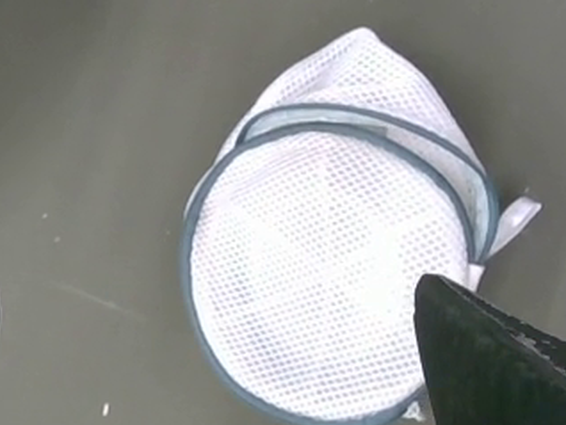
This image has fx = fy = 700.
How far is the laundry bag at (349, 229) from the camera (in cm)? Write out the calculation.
Real size ≈ 19.1 cm
Edges: (253, 402), (430, 86)
Size in the image = sqrt((430 - 253)^2 + (402 - 86)^2) = 362 px
Depth = focal length * real size / size in the image = 700 * 19.1 / 362 = 36.9 cm
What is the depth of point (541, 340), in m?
0.11
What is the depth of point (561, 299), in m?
0.37
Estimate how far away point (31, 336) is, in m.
0.49
